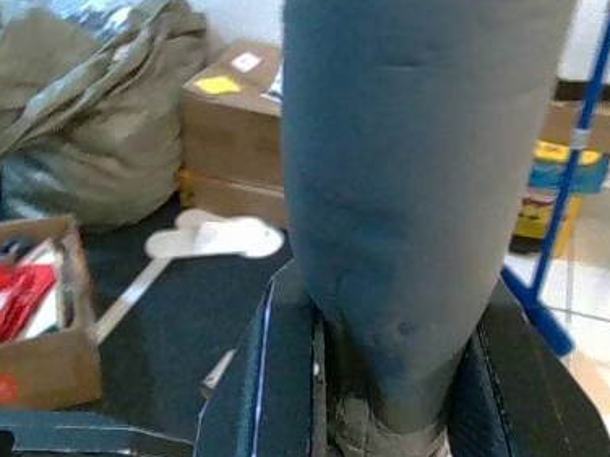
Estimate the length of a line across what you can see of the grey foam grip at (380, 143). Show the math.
Actual span ≈ 2.4 cm
Edges: (284, 117), (525, 183)
Span in the image = √((525 - 284)² + (183 - 117)²) = 250 px
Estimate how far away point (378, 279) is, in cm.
6.7
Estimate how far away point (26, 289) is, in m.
1.11
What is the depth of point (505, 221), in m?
0.06
